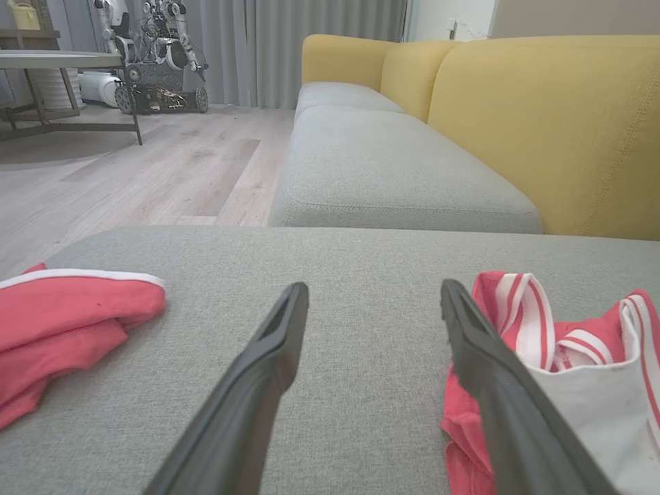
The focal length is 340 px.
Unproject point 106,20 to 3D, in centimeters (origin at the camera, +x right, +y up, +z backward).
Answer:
(-182.7, 186.9, -295.3)

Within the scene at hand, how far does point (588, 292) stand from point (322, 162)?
575mm

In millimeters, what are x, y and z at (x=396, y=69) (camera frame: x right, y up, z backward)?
(431, 1157, -2168)

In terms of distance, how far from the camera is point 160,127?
2571 mm

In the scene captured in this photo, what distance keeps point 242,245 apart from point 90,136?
2392 mm

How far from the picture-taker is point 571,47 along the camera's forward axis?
2.291 feet

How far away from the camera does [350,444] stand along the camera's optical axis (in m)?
0.192

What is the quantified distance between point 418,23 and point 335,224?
2.890 metres

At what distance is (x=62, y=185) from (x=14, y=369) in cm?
163.8

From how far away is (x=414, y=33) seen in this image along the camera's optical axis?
285.5 cm

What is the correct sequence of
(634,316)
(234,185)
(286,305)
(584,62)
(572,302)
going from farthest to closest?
(234,185) → (584,62) → (572,302) → (634,316) → (286,305)

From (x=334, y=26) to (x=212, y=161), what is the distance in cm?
231.5

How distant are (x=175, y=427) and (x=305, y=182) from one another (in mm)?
533

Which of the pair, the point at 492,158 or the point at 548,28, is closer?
the point at 492,158

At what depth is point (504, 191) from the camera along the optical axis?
702 mm

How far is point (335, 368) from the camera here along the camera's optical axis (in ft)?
0.783

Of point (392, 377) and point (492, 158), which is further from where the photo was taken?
point (492, 158)

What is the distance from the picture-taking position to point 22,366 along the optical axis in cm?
21.3

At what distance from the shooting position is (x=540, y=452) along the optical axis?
1.97 inches

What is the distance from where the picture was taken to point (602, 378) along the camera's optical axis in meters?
0.138

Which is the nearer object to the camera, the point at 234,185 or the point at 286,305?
the point at 286,305

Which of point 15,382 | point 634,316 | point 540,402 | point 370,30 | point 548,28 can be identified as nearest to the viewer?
point 540,402

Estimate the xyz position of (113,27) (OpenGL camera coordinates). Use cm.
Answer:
(-179.0, 182.2, -297.9)
